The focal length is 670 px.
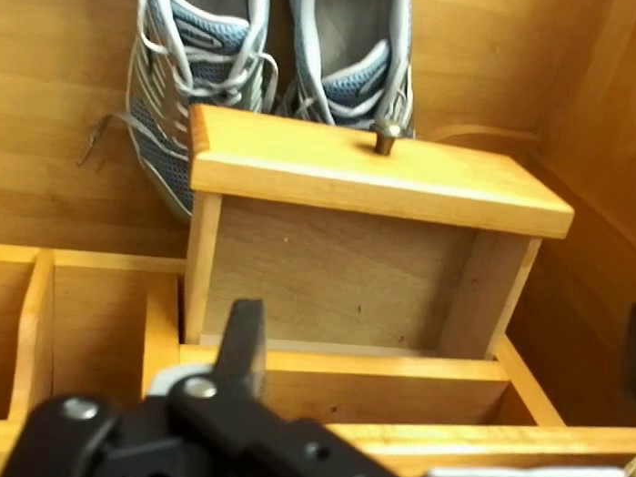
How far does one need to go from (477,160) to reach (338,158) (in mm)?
99

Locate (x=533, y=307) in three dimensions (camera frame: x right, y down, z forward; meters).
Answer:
(0.184, 0.059, 0.570)

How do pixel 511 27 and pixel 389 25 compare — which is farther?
pixel 511 27

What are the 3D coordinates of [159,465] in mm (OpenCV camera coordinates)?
(-27, 38, 111)

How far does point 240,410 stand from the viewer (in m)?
0.108

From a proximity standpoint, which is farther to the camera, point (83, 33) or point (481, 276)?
point (83, 33)

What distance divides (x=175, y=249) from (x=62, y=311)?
18.6cm

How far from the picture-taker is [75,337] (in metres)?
0.431

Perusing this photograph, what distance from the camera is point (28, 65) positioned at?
1.633ft

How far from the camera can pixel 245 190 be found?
0.310m

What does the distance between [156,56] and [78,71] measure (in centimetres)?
10.2

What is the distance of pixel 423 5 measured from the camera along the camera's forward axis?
0.531 metres

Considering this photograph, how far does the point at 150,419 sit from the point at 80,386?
14.55 inches

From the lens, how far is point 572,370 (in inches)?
20.30

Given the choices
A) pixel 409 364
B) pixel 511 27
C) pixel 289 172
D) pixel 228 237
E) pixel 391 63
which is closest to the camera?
pixel 289 172

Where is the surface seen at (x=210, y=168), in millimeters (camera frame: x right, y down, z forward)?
(-49, -32, 303)

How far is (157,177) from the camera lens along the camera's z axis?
503 mm

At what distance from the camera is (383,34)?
0.458 meters

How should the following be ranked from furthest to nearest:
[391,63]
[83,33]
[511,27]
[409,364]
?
[511,27] > [83,33] > [391,63] > [409,364]

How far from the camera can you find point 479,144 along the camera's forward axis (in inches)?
23.13

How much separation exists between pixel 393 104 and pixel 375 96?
0.056 ft

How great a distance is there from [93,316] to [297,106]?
19.5 cm

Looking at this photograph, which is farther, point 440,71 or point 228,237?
point 440,71
